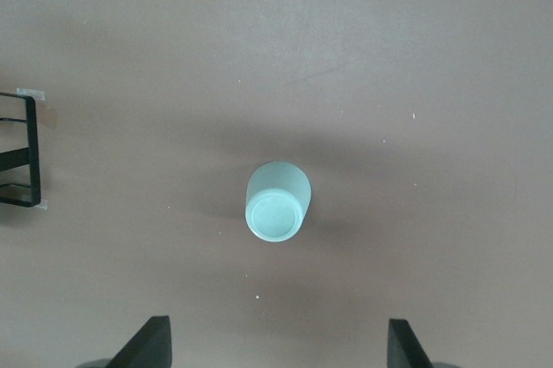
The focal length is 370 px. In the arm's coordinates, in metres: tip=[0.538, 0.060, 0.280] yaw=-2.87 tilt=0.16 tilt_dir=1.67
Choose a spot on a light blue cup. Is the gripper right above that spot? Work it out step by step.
Light blue cup: pixel (278, 195)
Where the gripper would land: (299, 195)
Error right in the image ≈ -0.020 m
Error up in the image ≈ 0.003 m
Image right, in the arm's axes = (cos(yaw), sin(yaw)) = (cos(-2.87), sin(-2.87)) = (-0.963, -0.268)
Image up, in the arm's axes = (-sin(yaw), cos(yaw)) = (0.268, -0.963)
Move = error right * image right + error up * image up = -0.020 * (-0.963, -0.268) + 0.003 * (0.268, -0.963) = (0.020, 0.002) m
Target = tip + move = (0.538, 0.060) + (0.020, 0.002) = (0.558, 0.062) m
Distance to move = sqrt(0.020^2 + 0.002^2) = 0.02010 m
Lined up (within 0.02 m)? 0.02010 >= 0.02, so no
